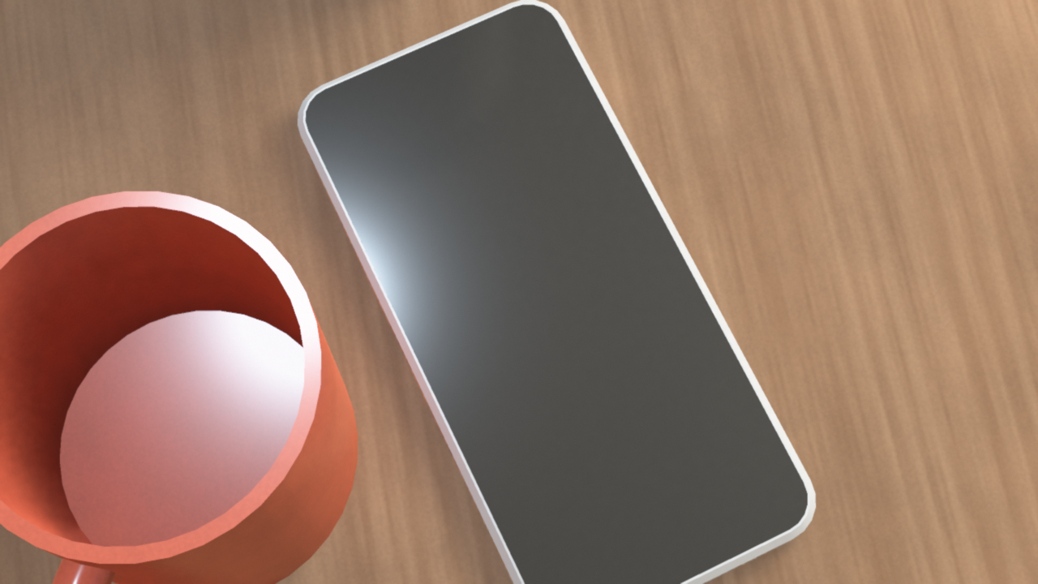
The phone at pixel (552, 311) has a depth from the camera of 14.3 inches.
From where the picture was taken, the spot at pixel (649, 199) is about 14.6 inches away.
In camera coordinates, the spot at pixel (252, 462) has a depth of 14.1 inches.
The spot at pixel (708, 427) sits 14.1 inches from the camera.
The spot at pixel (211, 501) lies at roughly 14.0 inches from the camera.
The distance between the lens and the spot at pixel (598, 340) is 14.3 inches.
